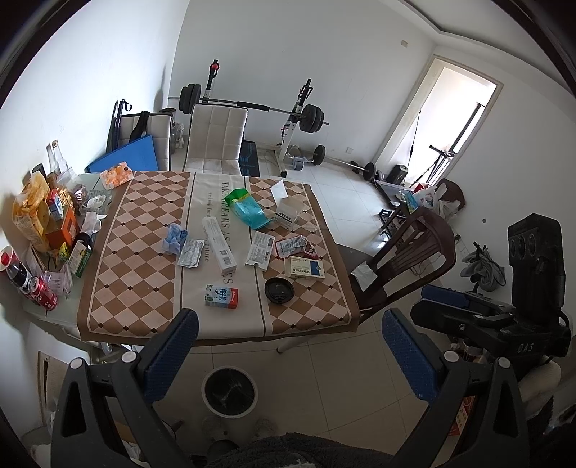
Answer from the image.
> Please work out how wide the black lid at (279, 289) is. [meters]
Roughly 0.088 m
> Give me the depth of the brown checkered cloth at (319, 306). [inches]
Roughly 26.3 in
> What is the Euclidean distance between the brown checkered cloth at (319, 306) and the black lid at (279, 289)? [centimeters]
Roughly 13.6 cm
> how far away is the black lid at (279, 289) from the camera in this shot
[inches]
Roughly 25.7 in
